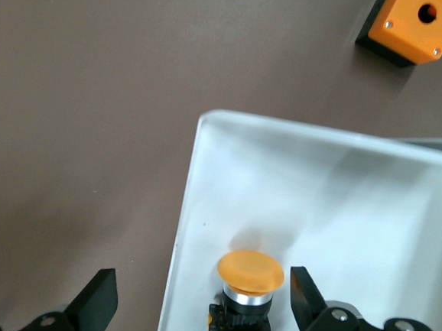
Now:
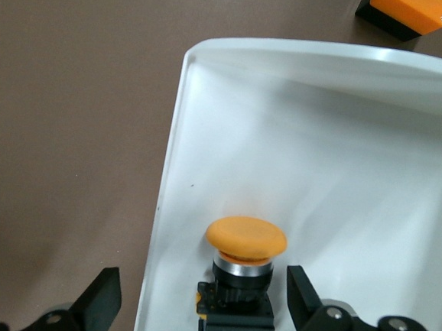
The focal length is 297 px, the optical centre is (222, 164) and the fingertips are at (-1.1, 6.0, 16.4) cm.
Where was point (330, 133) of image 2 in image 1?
[323, 180]
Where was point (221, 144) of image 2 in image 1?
[229, 191]
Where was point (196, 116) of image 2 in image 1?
[208, 168]
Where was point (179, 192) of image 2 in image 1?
[193, 229]
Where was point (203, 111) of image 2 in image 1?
[214, 164]
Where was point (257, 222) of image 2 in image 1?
[259, 258]
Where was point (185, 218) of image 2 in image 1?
[199, 251]
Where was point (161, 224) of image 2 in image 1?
[179, 256]
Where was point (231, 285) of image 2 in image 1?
[237, 312]
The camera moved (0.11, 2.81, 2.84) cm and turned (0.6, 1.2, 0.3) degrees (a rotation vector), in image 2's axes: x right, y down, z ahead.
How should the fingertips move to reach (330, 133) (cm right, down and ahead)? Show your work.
Match in image 1: (323, 180)
Lens distortion: small
Without the rotation = (323, 180) rotated by (-0.6, -1.2, -0.3) degrees = (316, 182)
Shift in y = 182 - 133 = 49 px
Pixels from centre = 182 - 164 = 18 px
Depth = (focal length * move down - pixels from centre * move ahead) / shift = (297 * 2.81 - 18 * 2.84) / 49 = (834.57 - 51.12) / 49 = 783.45 / 49 = 16.0 cm
Right of the camera = (x - centre x) * depth / focal length = (330 - 222) * 16.0 / 297 = 5.8 cm
Down from the camera = (y - centre y) * depth / focal length = (133 - 164) * 16.0 / 297 = -1.7 cm
From the fingertips = (right, down, depth) - fingertips = (5.8, -1.7, 16.0) - (-1.1, 6.0, 16.4) = (6.9, -7.7, -0.4) cm
Is that point where the fingertips would close? no
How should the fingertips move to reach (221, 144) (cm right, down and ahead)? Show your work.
Match in image 1: (229, 191)
Lens distortion: small
Without the rotation = (229, 191) rotated by (-0.6, -1.2, -0.3) degrees = (223, 194)
Shift in y = 194 - 144 = 50 px
Pixels from centre = 194 - 164 = 30 px
Depth = (focal length * move down - pixels from centre * move ahead) / shift = (297 * 2.81 - 30 * 2.84) / 50 = (834.57 - 85.2) / 50 = 749.37 / 50 = 15.0 cm
Right of the camera = (x - centre x) * depth / focal length = (221 - 222) * 15.0 / 297 = -0.1 cm
Down from the camera = (y - centre y) * depth / focal length = (144 - 164) * 15.0 / 297 = -1.0 cm
From the fingertips = (right, down, depth) - fingertips = (-0.1, -1.0, 15.0) - (-1.1, 6.0, 16.4) = (1.0, -7.0, -1.4) cm
Is that point where the fingertips would close? no
